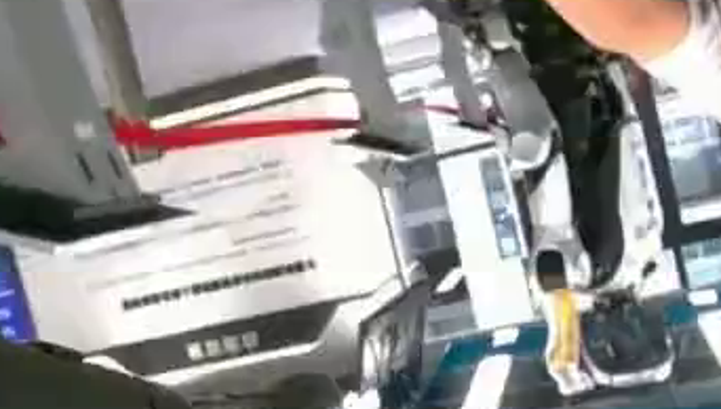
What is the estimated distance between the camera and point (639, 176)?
206.1 cm

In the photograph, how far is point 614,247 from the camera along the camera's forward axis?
6.638 feet

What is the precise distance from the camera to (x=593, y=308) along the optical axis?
210.8 cm

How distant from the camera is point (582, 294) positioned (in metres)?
2.045
